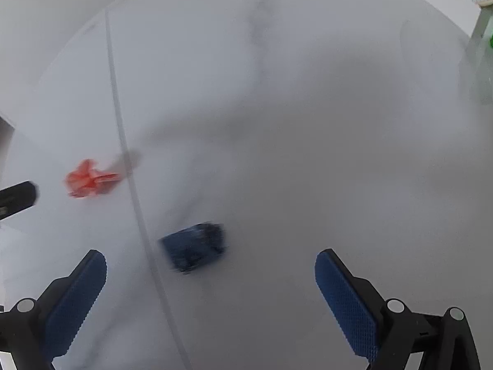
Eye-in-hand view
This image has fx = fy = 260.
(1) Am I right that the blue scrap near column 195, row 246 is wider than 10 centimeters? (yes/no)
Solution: no
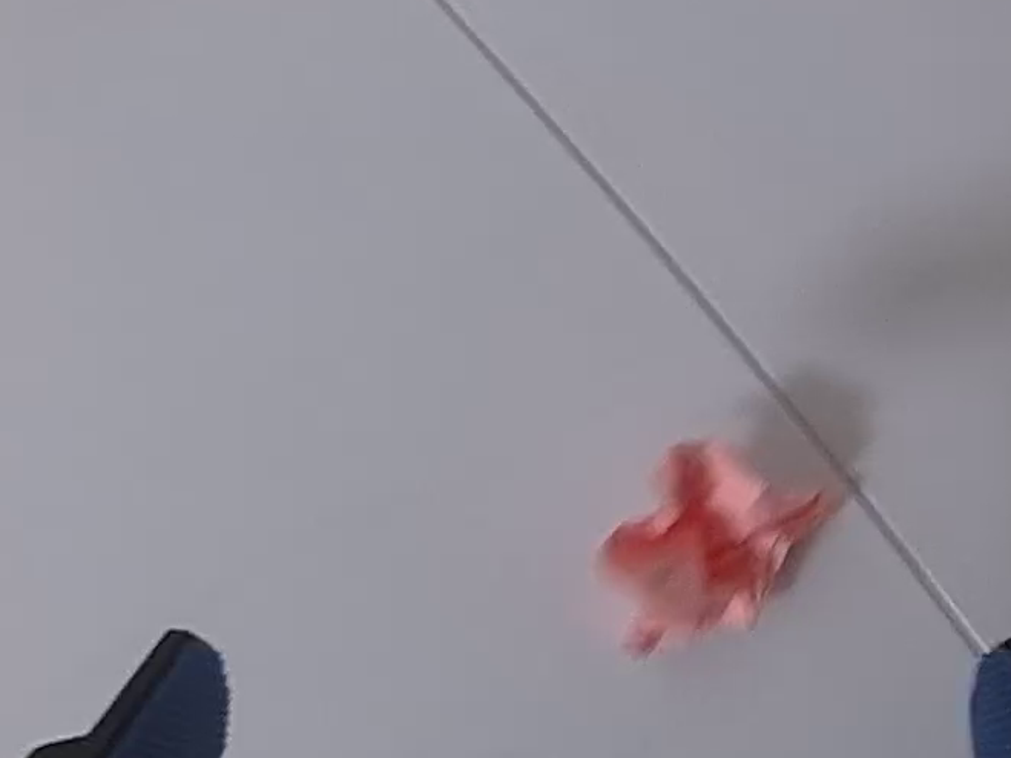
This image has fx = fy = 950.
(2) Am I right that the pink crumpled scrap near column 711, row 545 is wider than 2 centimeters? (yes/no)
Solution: yes
